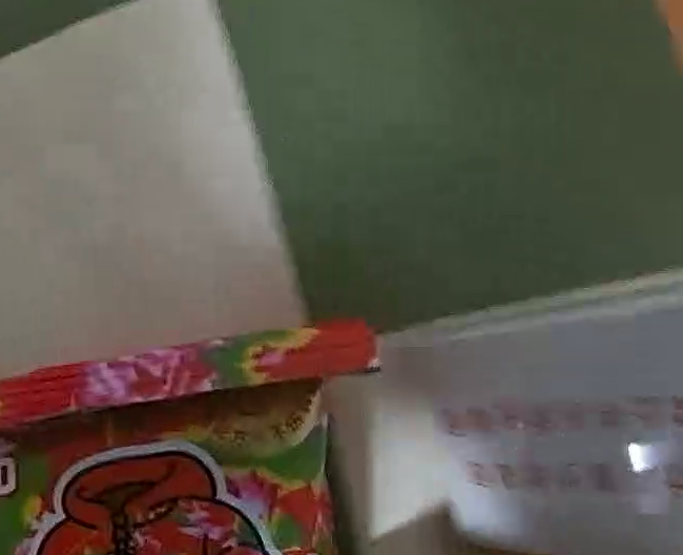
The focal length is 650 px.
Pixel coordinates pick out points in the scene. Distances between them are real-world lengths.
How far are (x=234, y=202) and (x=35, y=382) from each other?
4.7 centimetres

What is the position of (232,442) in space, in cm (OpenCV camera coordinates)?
(-1.6, 2.4, 9.2)

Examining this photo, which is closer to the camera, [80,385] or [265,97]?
[80,385]

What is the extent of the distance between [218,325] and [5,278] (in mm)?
44

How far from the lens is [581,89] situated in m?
0.111

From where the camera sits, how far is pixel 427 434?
114mm

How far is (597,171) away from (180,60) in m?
0.077

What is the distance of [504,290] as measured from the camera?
112mm

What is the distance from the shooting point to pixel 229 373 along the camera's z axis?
0.283 ft

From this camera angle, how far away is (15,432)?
8.9 cm

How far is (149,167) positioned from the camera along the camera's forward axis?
0.114 meters

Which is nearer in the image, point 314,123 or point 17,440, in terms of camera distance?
point 17,440

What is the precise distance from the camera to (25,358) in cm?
11.6

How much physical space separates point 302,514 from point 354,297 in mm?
39

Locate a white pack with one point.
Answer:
(598, 507)

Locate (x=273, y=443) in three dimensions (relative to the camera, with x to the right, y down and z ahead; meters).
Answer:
(-0.010, 0.024, 0.093)

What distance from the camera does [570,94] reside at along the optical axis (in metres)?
0.111
